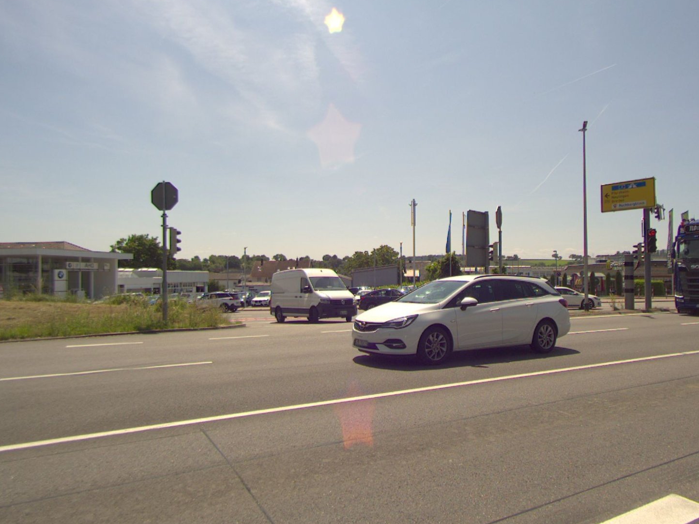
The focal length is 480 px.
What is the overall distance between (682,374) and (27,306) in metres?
19.9

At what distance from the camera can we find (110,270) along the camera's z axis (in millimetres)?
67872

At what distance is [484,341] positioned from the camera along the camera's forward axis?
841 cm

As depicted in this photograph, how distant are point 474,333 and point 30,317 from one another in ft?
43.9

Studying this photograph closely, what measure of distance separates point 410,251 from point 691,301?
4022 cm

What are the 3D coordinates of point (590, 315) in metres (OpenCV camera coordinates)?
(8.91, 1.90, 17.37)

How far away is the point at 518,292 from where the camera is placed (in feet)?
29.4

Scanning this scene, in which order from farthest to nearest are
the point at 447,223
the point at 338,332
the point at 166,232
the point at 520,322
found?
the point at 447,223, the point at 166,232, the point at 338,332, the point at 520,322

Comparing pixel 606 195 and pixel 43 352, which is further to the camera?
pixel 606 195

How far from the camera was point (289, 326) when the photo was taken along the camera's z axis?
46.8ft

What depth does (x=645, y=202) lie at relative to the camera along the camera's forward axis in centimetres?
2284

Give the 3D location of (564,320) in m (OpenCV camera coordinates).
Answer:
(4.27, 1.11, 9.36)

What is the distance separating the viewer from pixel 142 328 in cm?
1391

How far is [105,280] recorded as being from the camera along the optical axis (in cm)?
6803

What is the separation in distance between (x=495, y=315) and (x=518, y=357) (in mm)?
800

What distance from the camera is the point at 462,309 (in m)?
8.14

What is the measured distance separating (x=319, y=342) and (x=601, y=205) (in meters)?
20.1

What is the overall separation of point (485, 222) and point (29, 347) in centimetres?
2113

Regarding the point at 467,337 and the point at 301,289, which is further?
the point at 301,289

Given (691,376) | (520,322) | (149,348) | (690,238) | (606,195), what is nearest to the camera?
(691,376)

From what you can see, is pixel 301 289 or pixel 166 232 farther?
pixel 301 289

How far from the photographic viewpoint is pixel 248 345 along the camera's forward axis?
9.91 metres

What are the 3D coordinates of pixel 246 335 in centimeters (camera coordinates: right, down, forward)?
(-249, 172, 1165)
